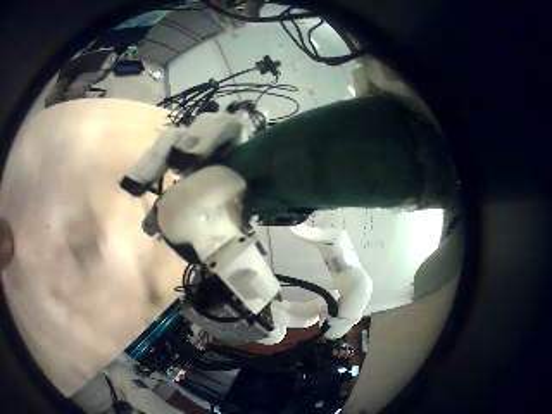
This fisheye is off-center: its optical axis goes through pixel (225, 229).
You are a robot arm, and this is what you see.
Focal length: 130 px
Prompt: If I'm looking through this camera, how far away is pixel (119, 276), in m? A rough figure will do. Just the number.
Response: 0.28

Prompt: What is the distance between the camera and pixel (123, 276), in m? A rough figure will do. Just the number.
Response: 0.29

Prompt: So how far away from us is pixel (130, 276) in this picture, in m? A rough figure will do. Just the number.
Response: 0.30

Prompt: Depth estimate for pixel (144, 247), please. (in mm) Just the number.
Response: 356

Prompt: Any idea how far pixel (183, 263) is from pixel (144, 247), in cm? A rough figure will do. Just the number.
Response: 18

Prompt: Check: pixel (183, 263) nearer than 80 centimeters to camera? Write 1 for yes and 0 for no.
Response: 1

